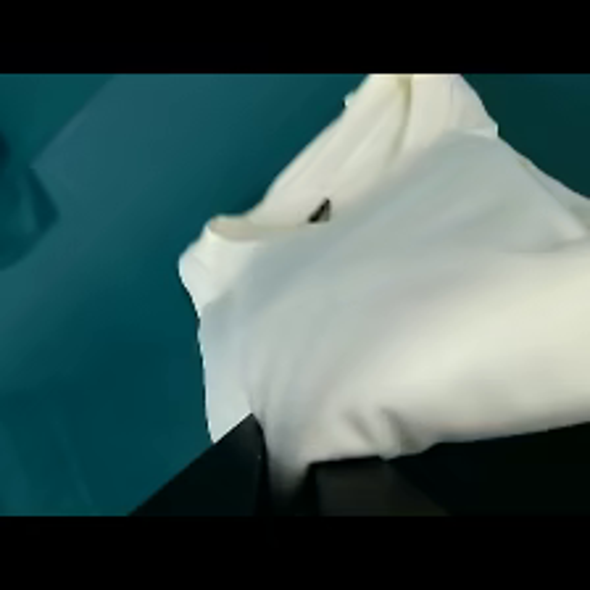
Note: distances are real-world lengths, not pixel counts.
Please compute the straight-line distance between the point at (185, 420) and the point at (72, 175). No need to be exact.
22 cm or so.
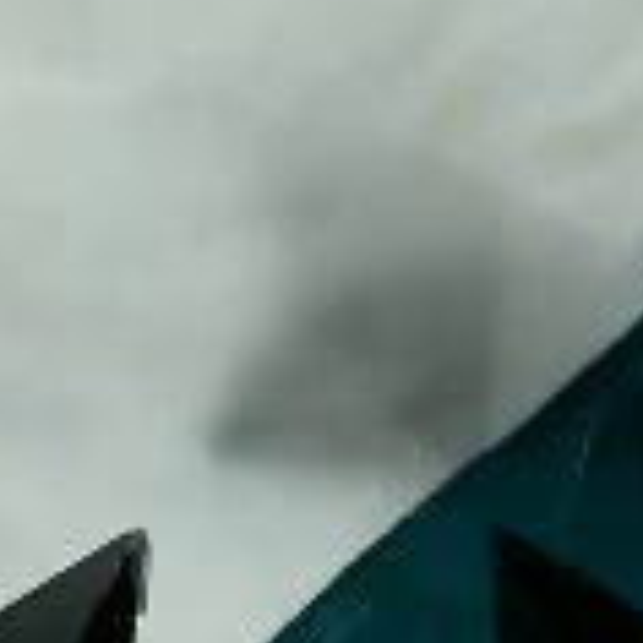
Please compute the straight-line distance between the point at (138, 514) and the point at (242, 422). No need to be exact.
3 cm or so.
